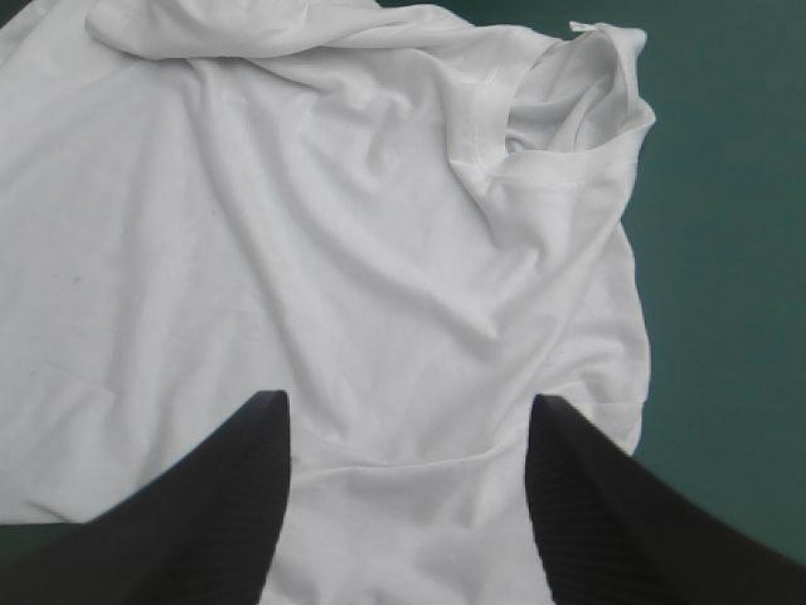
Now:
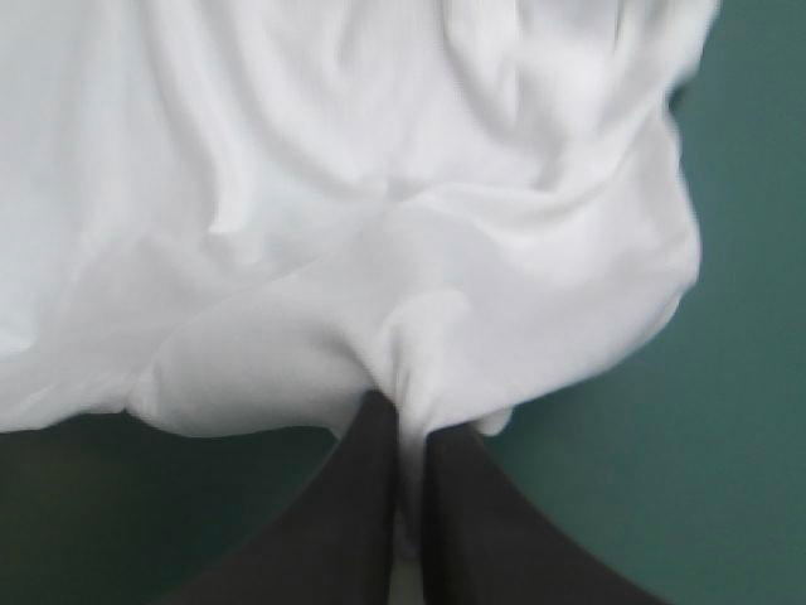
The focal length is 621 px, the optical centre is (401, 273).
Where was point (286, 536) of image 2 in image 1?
on the gripper
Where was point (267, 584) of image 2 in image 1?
on the gripper
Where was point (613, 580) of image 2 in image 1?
on the gripper
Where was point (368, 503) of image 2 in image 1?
on the gripper
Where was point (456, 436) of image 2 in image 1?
on the gripper
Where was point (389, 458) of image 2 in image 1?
on the gripper
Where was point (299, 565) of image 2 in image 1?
on the gripper
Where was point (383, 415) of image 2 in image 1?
on the gripper
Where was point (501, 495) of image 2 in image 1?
on the gripper
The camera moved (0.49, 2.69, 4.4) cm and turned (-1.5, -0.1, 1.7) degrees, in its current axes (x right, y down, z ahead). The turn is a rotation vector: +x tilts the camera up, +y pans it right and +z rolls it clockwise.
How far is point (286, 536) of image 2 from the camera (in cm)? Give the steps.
Match in image 1: it moves with the camera, so can't triangulate
Depth by eye ≈ 7.2 cm
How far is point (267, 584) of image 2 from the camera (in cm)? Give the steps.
Match in image 1: it moves with the camera, so can't triangulate
Depth by eye ≈ 6.2 cm
